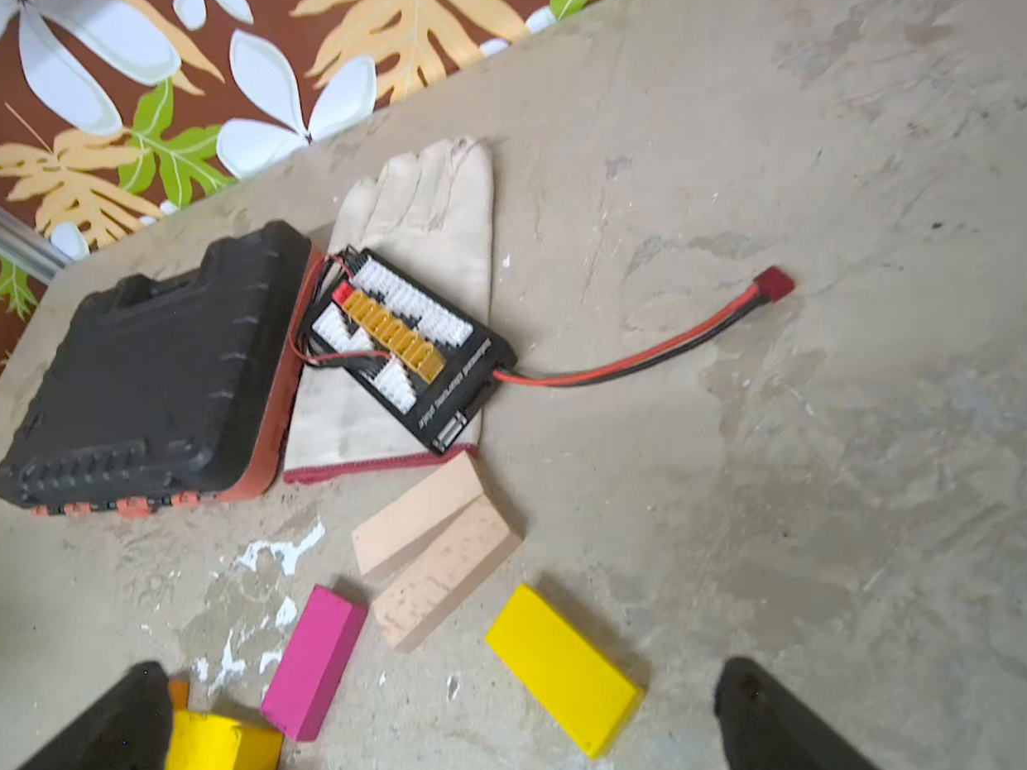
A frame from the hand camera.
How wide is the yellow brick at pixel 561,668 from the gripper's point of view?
The physical width of the yellow brick at pixel 561,668 comes out to 1.2 inches.
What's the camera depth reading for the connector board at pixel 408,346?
The connector board at pixel 408,346 lies at roughly 12.4 inches from the camera.
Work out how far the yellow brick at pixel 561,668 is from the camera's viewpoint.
Seen from the camera, the yellow brick at pixel 561,668 lies at a depth of 8.5 inches.
